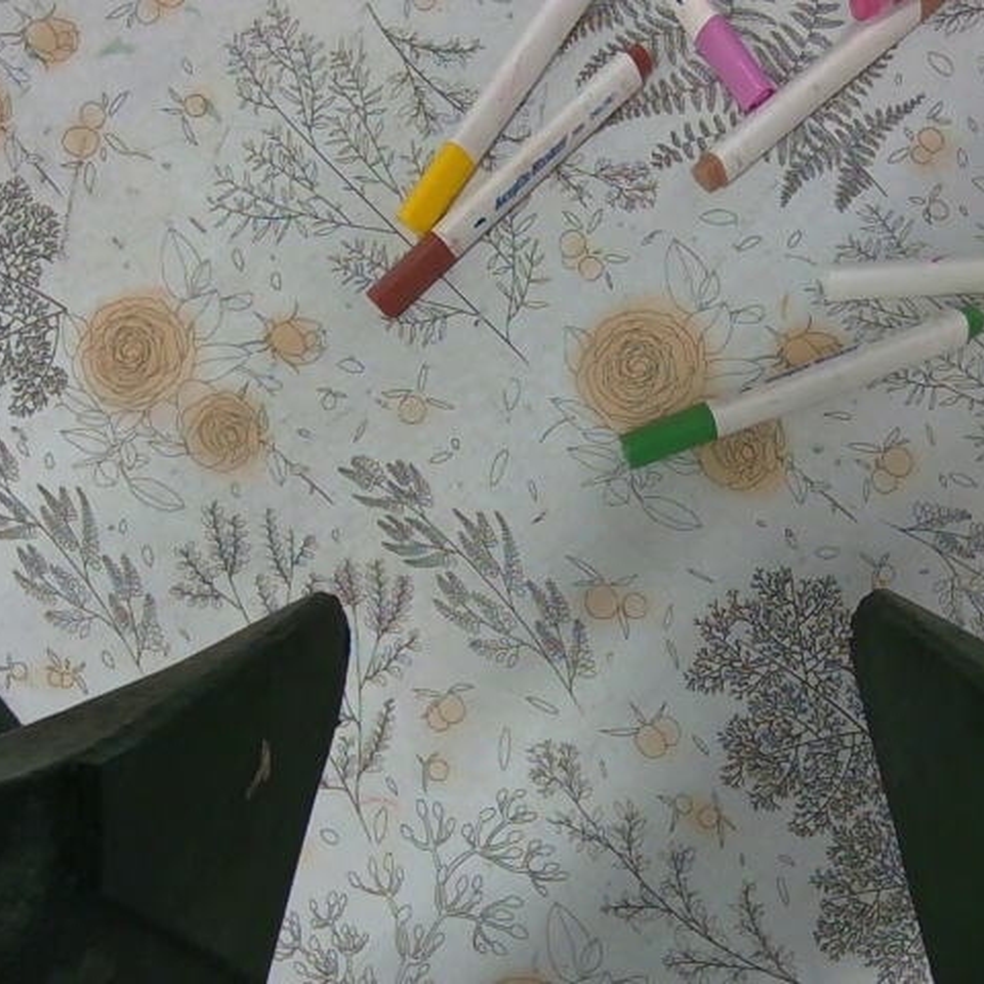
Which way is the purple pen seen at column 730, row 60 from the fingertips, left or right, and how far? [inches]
1.7 inches right.
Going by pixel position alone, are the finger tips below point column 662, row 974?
No.
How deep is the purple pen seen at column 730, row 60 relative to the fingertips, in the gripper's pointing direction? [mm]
Roughly 216 millimeters.
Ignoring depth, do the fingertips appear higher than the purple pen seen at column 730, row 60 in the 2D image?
No.
